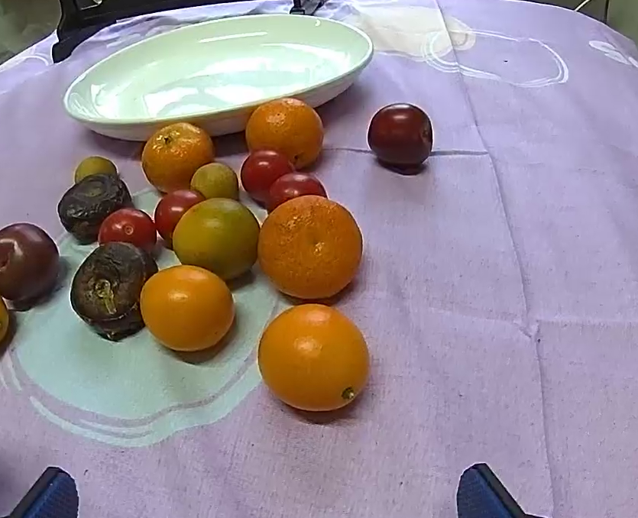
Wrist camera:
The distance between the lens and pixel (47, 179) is 30 cm.
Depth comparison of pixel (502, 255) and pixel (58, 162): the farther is pixel (58, 162).
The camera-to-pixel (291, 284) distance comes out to 19 cm.
